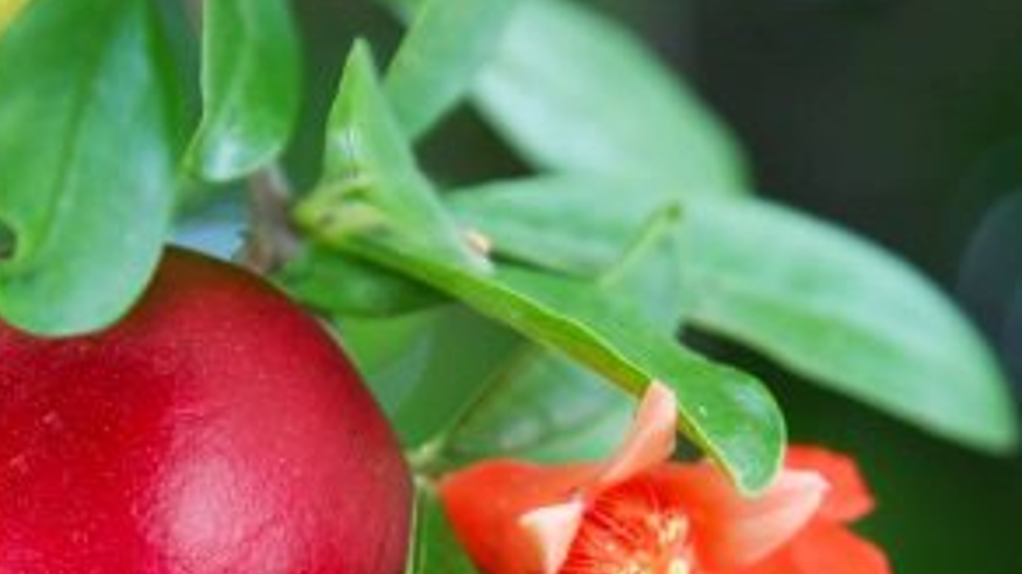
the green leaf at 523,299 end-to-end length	0.063 metres
